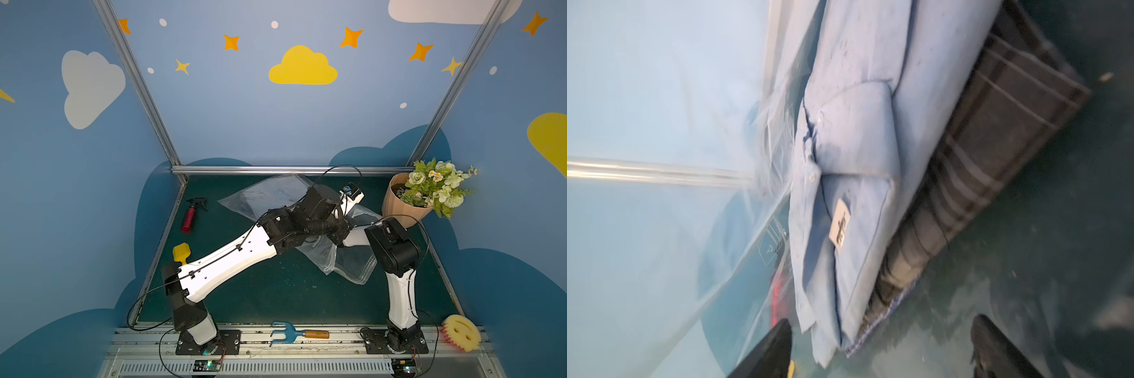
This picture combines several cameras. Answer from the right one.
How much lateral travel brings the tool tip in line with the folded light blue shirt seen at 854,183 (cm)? left by 1.5
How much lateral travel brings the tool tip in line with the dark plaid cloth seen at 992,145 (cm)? right by 3.9
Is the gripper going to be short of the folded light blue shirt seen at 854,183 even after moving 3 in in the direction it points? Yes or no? no
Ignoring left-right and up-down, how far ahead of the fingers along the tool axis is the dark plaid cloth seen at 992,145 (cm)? 2.5
